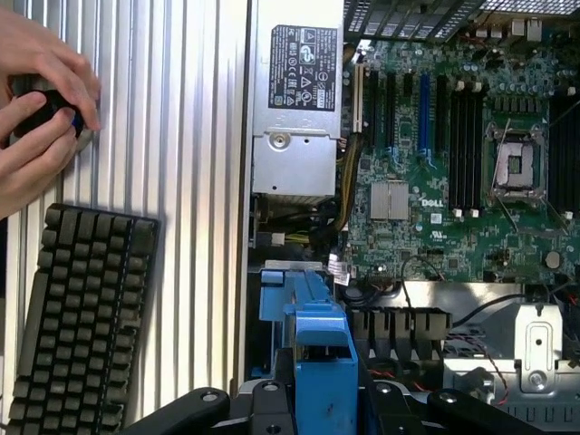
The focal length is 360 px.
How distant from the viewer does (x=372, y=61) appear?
16.29 inches

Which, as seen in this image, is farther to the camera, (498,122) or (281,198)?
(498,122)

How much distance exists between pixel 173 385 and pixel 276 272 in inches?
10.09

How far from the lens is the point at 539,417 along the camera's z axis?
33.8 cm

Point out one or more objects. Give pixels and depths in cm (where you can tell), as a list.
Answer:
- keyboard (82, 318): 38.4 cm
- wires (489, 359)
- disk (317, 358)

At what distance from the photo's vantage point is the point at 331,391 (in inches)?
4.08

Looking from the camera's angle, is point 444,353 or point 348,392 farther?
point 444,353

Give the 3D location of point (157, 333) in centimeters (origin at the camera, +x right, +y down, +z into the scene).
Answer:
(-15.8, 13.3, 42.5)

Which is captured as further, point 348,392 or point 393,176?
point 393,176

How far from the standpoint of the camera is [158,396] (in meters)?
0.425

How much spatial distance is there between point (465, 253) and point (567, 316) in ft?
0.467

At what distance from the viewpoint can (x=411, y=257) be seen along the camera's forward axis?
40.8cm

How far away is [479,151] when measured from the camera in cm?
41.6

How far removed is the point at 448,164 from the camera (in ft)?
1.369

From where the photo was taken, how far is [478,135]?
41.7 cm

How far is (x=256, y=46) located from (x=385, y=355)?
28.7 cm

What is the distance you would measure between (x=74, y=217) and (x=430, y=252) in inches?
15.79

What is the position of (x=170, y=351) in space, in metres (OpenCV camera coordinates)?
(-0.143, 0.156, 0.426)
